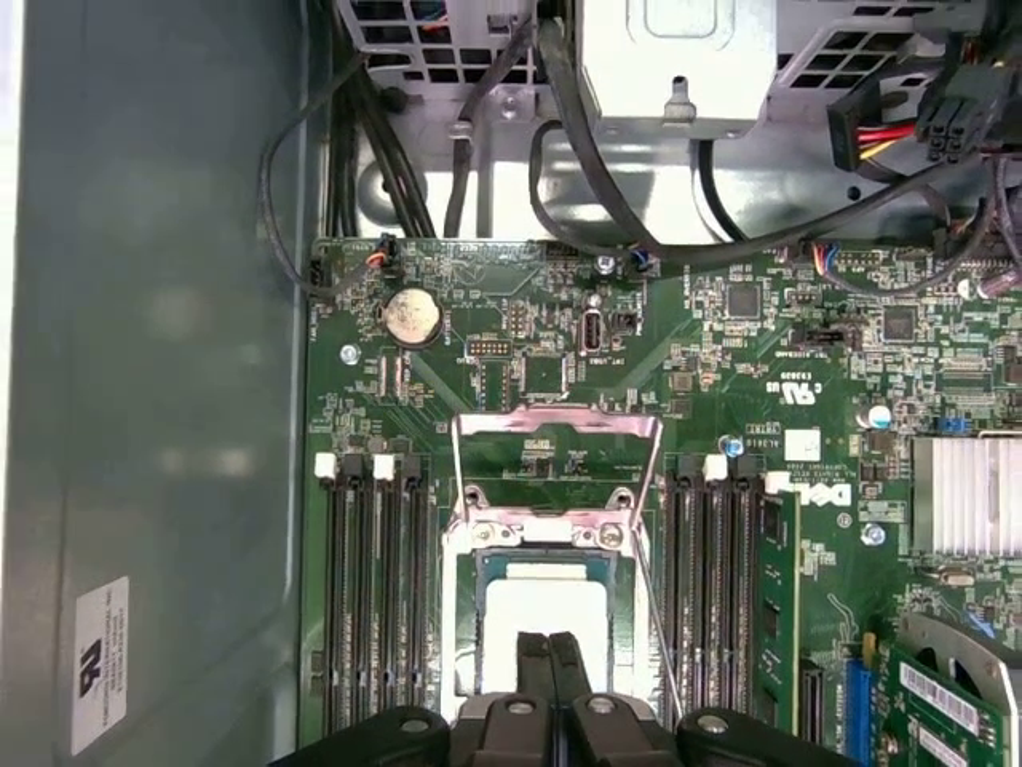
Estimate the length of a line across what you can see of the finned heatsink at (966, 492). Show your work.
Physical span ~ 4.2 cm
Opposite edges: (966, 438), (966, 556)
Apparent span = 556 - 438 = 118 px
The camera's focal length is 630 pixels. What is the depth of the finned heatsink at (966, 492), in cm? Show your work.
Distance = focal length * physical span / apparent span = 630 * 4.2 / 118 = 22.4 cm
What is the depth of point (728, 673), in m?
0.23
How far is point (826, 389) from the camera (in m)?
0.23
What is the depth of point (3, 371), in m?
0.10
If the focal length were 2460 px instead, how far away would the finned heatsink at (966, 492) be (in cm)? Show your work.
Distance = focal length * physical span / apparent span = 2460 * 4.2 / 118 = 87.6 cm
